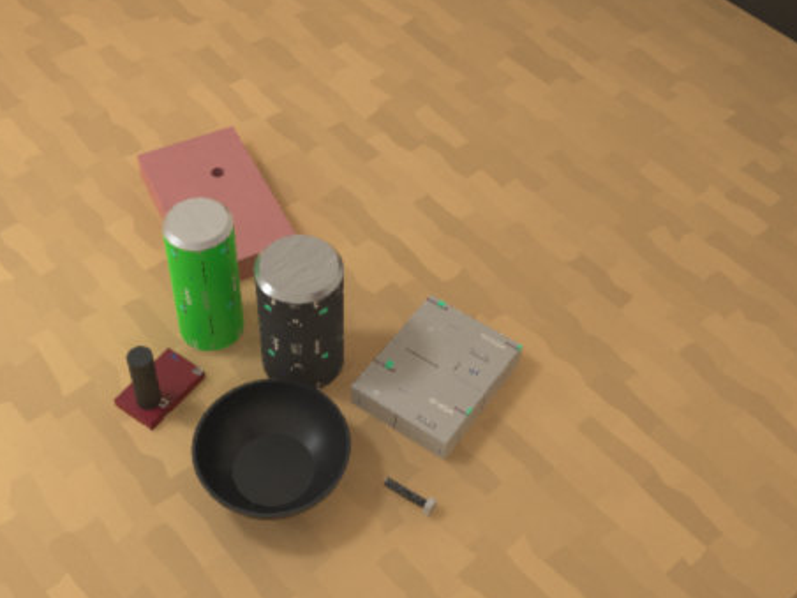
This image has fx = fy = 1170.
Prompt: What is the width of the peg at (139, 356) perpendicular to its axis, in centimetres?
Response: 1.9 cm

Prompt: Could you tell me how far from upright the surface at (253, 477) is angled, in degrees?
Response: 90°

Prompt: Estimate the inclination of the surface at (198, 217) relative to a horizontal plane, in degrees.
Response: 0°

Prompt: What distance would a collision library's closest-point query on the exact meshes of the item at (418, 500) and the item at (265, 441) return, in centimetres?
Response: 3.4 cm

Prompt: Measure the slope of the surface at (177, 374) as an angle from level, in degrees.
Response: 0°

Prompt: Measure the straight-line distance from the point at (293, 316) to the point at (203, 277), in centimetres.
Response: 8.0 cm

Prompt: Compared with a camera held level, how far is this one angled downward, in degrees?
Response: 51°

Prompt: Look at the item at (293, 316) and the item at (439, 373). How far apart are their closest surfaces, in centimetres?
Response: 2.1 cm

